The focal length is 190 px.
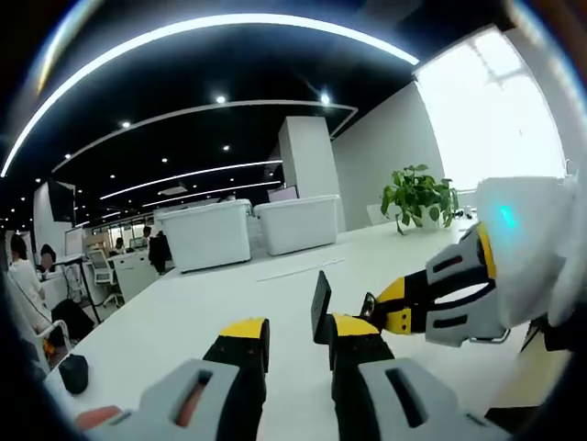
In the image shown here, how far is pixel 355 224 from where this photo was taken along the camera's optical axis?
4.115 metres

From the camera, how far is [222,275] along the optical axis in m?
0.667

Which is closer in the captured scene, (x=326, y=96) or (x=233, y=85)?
(x=233, y=85)

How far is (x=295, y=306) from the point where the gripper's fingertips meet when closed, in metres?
0.262

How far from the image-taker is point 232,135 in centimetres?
353.6

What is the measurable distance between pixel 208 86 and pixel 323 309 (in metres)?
2.938

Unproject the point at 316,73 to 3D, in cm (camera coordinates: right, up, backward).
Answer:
(24.2, 212.6, -213.5)

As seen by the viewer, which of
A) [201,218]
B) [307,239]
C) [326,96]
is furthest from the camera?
[326,96]

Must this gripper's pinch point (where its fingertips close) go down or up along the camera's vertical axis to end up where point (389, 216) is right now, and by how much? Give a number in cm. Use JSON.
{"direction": "up", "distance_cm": 9.2}

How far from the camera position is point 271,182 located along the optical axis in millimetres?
5565

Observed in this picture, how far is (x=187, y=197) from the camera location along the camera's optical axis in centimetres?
467.0

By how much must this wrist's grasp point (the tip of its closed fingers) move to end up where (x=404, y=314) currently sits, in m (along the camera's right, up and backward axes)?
(0.087, -0.022, -0.002)

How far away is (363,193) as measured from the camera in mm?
3660

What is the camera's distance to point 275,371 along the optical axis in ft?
0.589

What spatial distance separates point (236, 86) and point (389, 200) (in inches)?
101.23

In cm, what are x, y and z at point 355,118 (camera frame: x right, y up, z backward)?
(112.4, 211.7, -338.7)

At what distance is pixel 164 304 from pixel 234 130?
3745 millimetres

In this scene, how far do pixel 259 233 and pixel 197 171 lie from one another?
14.871ft

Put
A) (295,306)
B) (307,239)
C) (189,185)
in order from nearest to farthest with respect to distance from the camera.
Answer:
1. (295,306)
2. (307,239)
3. (189,185)

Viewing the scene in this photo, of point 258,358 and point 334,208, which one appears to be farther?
point 334,208

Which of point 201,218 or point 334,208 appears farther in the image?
point 334,208

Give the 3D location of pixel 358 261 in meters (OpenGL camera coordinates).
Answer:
(0.184, -0.119, -0.585)

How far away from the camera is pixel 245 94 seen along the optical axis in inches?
91.85

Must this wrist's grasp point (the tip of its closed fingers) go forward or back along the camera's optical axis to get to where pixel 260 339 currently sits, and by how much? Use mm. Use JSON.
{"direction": "back", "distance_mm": 50}

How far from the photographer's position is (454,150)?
5.530ft

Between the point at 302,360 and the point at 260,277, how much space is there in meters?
0.401

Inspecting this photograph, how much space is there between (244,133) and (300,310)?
4.002 m
